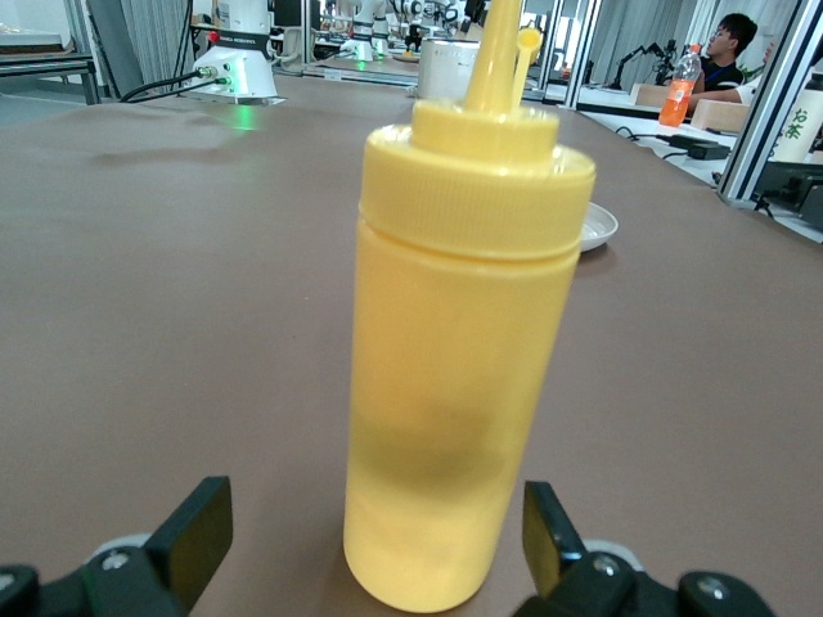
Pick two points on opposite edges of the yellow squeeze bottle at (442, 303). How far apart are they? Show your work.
True size ≈ 5.5 cm
Edge pixels: (355, 295), (559, 315)
Size in the image = √((559 - 355)² + (315 - 295)²) = 205 px
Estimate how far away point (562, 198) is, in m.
0.112
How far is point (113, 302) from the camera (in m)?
0.353
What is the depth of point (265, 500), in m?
0.221
